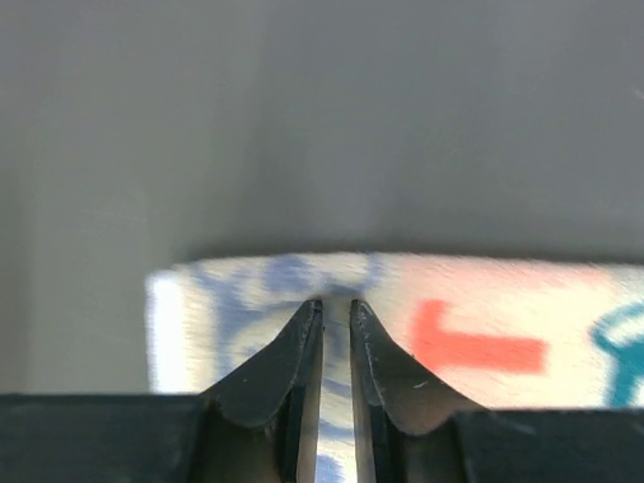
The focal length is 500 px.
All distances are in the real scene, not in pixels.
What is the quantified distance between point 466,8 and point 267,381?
11.8 cm

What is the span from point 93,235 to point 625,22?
0.556 ft

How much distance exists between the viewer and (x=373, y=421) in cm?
6.5

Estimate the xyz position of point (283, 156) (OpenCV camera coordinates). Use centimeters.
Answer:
(-1.2, -2.5, 15.2)

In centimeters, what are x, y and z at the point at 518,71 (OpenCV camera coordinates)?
(5.7, -4.9, 14.5)

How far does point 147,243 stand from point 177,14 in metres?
0.069

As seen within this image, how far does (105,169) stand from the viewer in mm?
155

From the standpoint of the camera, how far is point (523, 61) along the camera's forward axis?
0.144 metres

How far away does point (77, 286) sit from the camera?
0.526 ft

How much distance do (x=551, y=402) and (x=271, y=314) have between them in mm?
92

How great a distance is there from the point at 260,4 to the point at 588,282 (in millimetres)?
128

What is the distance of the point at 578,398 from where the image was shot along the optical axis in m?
0.154

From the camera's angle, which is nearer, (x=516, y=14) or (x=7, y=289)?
(x=516, y=14)

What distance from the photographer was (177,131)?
15.2 centimetres

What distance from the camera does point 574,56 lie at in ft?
0.469

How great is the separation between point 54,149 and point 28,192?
16 millimetres

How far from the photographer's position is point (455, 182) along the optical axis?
0.151m

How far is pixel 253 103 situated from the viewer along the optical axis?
15.0cm

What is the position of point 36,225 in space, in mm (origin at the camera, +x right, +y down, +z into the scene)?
(-91, -5, 158)
